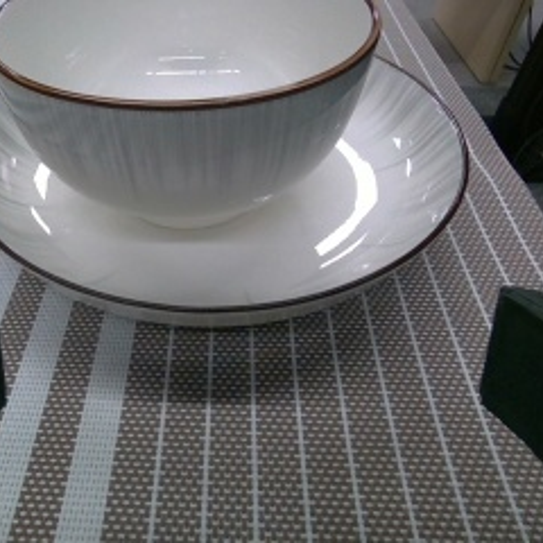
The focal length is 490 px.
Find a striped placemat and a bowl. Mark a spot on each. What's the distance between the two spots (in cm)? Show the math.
Striped placemat: pixel (302, 428), depth ~ 13.6 cm
Bowl: pixel (188, 109), depth ~ 10.9 cm
Offset across the image ~ 8.5 cm
Depth offset = 13.6 - 10.9 = 2.7 cm
Distance = sqrt(offset across the image**2 + depth offset**2) = sqrt(8.5**2 + 2.7**2) = 8.9 cm
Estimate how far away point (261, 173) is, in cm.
12.9
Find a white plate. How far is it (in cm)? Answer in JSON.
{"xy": [252, 270], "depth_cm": 17.0}
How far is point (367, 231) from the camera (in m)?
0.174
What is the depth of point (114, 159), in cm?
12.3
